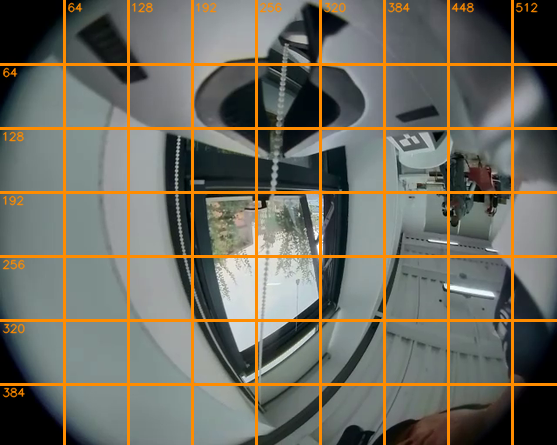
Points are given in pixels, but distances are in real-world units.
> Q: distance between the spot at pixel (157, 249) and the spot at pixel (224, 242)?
0.318 metres
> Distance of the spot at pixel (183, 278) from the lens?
0.227 metres
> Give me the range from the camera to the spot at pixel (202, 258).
0.284 metres
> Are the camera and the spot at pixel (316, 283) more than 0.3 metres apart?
yes
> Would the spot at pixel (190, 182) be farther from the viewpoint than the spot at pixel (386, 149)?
no
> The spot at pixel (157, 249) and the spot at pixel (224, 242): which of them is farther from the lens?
the spot at pixel (224, 242)
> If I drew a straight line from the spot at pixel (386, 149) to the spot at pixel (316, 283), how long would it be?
0.894 metres
